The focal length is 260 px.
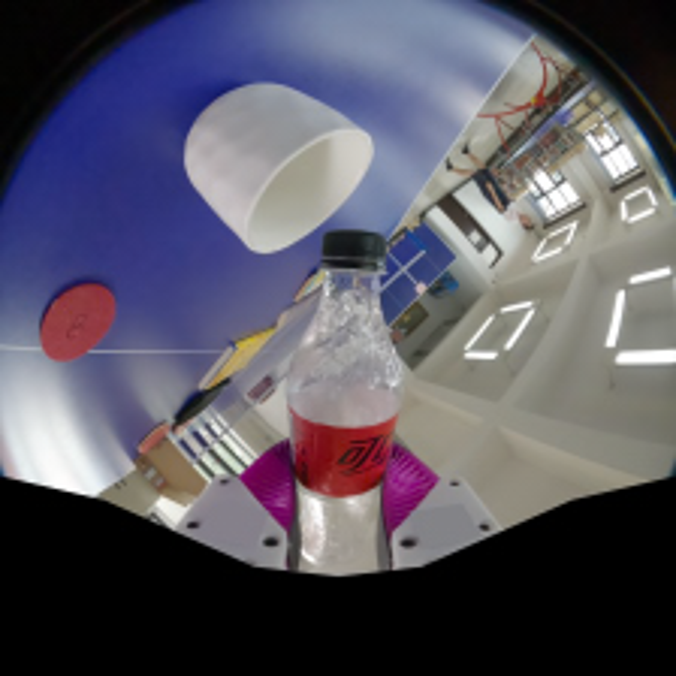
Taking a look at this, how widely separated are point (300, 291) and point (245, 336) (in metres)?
0.20

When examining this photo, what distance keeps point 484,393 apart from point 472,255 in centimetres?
456.1

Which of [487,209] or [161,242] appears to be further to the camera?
[487,209]

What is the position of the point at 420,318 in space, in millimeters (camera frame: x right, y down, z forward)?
(2972, -682, 9195)

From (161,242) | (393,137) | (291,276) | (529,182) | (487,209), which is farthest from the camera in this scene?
(487,209)

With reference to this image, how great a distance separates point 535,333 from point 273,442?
22.661 ft

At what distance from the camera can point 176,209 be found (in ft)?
0.52

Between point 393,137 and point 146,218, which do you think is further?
point 393,137

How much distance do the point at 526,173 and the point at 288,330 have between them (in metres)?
8.87

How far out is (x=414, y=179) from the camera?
0.59m

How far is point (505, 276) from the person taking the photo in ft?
24.74

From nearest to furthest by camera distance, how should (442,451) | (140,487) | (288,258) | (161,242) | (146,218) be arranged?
(146,218)
(161,242)
(288,258)
(140,487)
(442,451)

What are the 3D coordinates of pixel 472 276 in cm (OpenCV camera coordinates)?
(429.7, -196.4, 755.6)

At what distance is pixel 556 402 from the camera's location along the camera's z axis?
9.368ft

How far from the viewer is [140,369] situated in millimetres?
301

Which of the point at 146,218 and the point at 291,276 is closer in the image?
the point at 146,218

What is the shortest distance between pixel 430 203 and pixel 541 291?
4127 millimetres

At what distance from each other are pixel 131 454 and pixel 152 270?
70.6 centimetres

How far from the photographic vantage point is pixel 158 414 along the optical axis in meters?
0.54

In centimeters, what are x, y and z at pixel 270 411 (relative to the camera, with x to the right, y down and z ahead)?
(-175.0, 191.0, 643.1)

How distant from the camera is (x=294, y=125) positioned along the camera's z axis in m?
0.09

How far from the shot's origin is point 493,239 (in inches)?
304.75

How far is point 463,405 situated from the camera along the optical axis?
3.81 m
